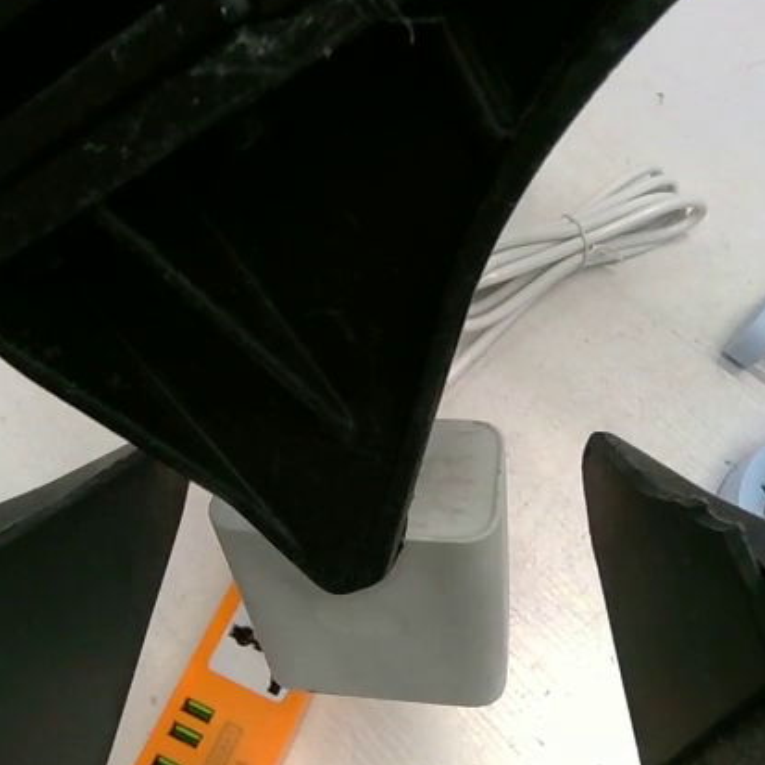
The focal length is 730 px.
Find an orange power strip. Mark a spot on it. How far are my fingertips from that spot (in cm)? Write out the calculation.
Where the fingertips would meet: at (382, 449), depth ≈ 14.9 cm
Orange power strip: at (225, 728), depth ≈ 28.0 cm
Forward = object depth − fingertip depth = 28.0 − 14.9 = 13.1 cm
Right of the fingertips ≈ -6.7 cm
Down from the fingertips ≈ 12.4 cm
Distance = √(forward² + right² + down²) = √(13.1² + (-6.7)² + 12.4²) = 19.2 cm
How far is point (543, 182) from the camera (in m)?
0.451
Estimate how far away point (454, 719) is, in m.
0.312
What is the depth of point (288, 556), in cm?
12.0
